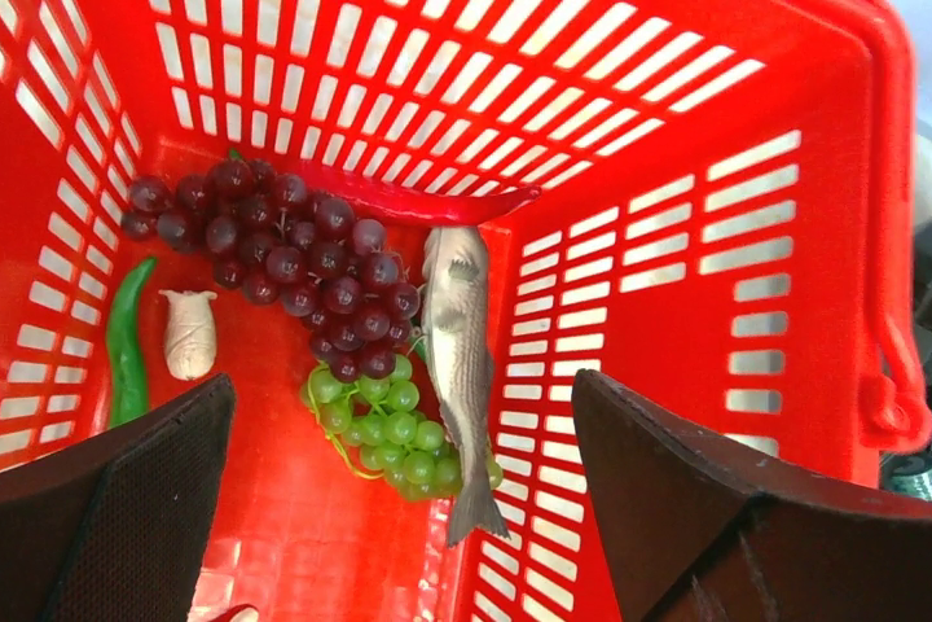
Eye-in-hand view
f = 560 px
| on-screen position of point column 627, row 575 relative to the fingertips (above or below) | Below. |
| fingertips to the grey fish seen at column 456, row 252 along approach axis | 171mm. |
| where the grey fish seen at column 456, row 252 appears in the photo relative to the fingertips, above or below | Above. |
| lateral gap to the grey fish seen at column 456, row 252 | Right: 30mm. |
